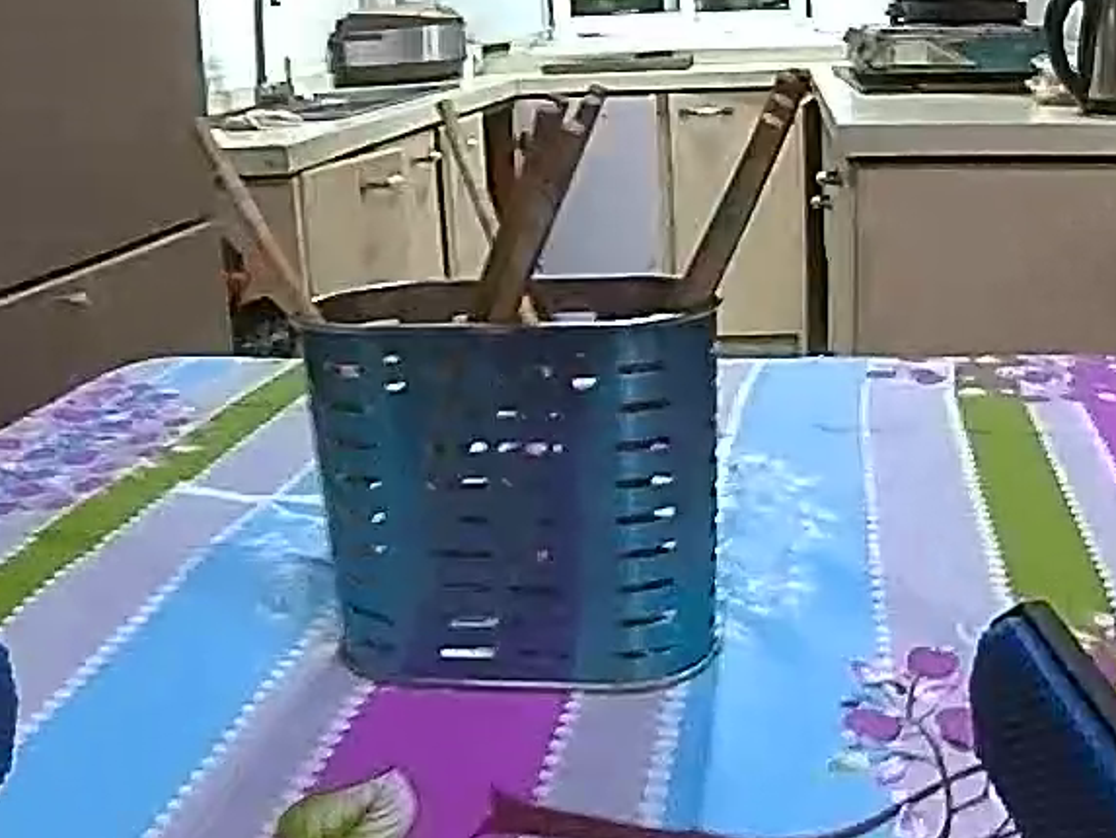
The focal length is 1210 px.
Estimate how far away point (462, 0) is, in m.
3.57
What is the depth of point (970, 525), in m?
0.52
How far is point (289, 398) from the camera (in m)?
0.81
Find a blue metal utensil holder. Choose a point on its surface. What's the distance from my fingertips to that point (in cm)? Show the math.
Where the fingertips would meet: pixel (496, 599), depth ~ 12.9 cm
Blue metal utensil holder: pixel (517, 484), depth ~ 41.1 cm
Forward = object depth - fingertip depth = 41.1 - 12.9 = 28.2 cm
Right of the fingertips ~ 1.0 cm
Down from the fingertips ~ 3.8 cm
Straight-line distance = sqrt(forward**2 + right**2 + down**2) = sqrt(28.2**2 + 1.0**2 + 3.8**2) = 28.5 cm
